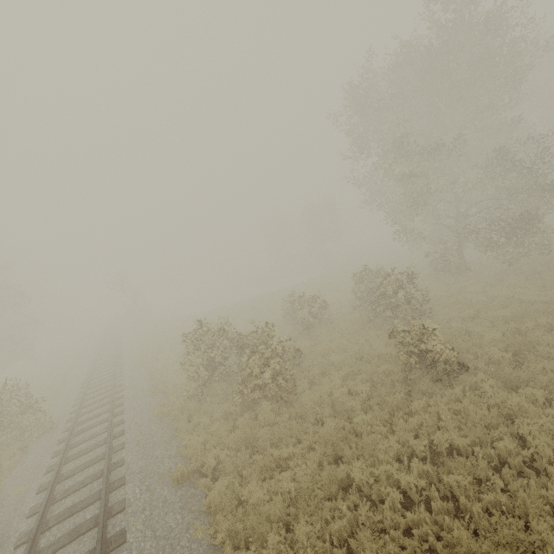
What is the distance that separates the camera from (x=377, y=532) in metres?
5.15

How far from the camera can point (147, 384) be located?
15.6 meters

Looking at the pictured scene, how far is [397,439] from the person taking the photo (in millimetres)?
7449

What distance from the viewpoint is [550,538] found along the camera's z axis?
14.6 feet

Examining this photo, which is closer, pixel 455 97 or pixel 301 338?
pixel 301 338

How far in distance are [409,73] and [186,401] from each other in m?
24.4

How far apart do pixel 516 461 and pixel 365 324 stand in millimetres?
9893

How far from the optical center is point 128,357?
73.7ft

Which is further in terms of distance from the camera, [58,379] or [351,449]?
[58,379]

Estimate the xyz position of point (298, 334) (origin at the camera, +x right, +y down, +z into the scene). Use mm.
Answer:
(1306, 3546, 17062)

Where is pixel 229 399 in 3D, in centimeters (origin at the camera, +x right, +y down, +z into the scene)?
(-196, 510, 1153)

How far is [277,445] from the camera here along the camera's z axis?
870cm

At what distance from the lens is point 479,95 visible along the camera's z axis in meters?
16.1

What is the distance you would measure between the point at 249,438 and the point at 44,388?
20.9m

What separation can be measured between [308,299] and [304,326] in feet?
7.92

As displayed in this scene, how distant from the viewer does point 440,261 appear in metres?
20.2

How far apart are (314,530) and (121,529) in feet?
14.8

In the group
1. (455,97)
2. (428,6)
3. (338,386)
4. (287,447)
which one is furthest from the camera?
(455,97)

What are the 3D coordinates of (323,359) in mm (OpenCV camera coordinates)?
(2136, 3812, 12773)

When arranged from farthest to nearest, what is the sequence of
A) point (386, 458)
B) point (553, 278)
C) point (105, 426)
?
point (553, 278), point (105, 426), point (386, 458)
